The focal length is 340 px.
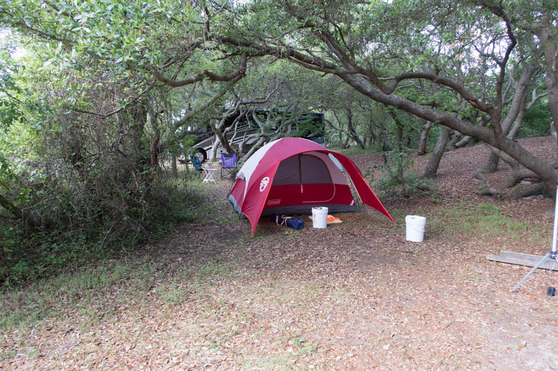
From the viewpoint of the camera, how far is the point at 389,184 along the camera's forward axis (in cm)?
696

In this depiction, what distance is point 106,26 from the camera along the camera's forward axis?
3088 millimetres

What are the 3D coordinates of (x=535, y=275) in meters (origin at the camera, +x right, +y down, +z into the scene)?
(2.75, 0.97, 3.62)

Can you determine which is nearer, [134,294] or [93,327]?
[93,327]

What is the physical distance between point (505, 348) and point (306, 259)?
91.0 inches

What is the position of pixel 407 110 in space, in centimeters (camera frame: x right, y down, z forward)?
(217, -128, 571)

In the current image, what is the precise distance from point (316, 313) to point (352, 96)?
9168 mm

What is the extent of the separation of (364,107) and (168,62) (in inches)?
367

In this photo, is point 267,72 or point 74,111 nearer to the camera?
point 74,111

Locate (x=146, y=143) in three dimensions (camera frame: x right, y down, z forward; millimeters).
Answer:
(-1901, -605, 4836)

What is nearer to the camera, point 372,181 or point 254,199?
point 254,199

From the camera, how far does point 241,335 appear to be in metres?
2.77

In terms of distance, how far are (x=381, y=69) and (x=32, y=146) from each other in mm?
6926

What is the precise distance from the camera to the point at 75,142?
429 centimetres

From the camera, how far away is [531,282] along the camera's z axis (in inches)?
136

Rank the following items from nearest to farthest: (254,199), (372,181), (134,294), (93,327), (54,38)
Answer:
(93,327) < (134,294) < (54,38) < (254,199) < (372,181)

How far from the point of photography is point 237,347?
262 centimetres

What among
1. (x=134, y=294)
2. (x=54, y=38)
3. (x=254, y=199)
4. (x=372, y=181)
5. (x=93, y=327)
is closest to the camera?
(x=93, y=327)

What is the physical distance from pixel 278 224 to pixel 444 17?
4.23 meters

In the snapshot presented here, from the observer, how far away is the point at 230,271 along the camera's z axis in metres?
4.09

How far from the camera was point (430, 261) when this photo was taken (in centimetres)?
415

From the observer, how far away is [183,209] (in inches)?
248

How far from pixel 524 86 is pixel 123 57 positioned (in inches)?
279
